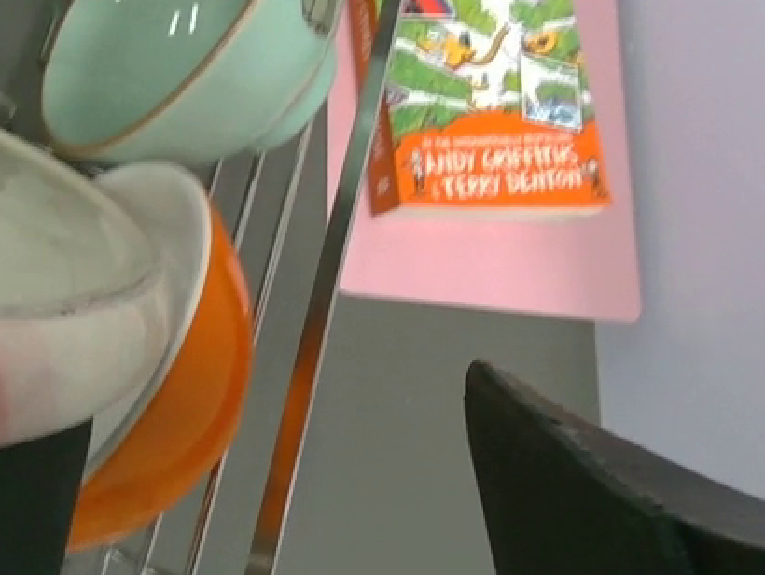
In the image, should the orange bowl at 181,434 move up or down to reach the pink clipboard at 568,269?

Up.

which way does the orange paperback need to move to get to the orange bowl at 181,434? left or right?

Left.

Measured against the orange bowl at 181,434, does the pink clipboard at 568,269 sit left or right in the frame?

Right.

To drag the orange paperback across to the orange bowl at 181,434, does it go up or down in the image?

Down.

